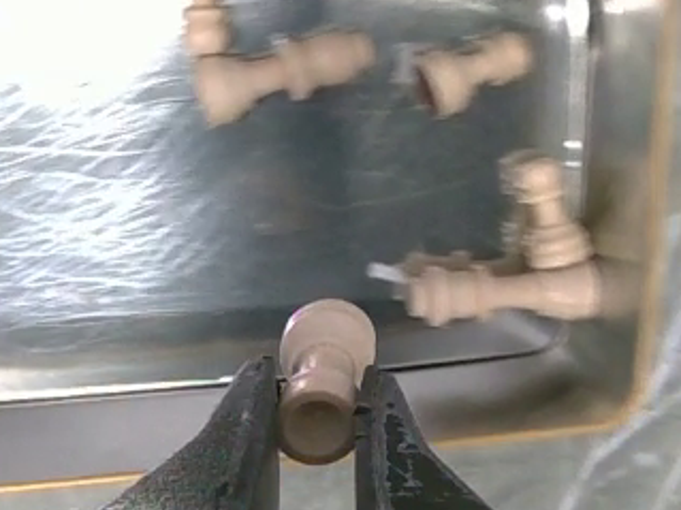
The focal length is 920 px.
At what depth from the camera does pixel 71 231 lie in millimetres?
234

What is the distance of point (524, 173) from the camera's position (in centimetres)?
24.3

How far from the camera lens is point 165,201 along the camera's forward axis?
23.5cm

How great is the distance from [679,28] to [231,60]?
119 mm

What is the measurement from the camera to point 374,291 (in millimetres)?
250

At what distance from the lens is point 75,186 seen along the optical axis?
232mm

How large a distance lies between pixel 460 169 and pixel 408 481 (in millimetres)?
159

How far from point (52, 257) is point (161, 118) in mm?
45

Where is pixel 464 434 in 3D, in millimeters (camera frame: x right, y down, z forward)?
(34, 49, 250)

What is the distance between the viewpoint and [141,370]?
247mm

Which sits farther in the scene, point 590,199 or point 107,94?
point 590,199

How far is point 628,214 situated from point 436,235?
0.051 metres

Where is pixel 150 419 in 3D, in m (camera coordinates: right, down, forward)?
(-0.051, 0.045, 0.251)

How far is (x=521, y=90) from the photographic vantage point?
240 millimetres

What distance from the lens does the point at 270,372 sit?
0.456 ft

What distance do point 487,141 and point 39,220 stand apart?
116 mm

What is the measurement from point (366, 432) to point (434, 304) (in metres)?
0.128

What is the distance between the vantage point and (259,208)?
23.9 centimetres

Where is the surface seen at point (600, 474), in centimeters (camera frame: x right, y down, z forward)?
(8.0, 6.7, 27.8)
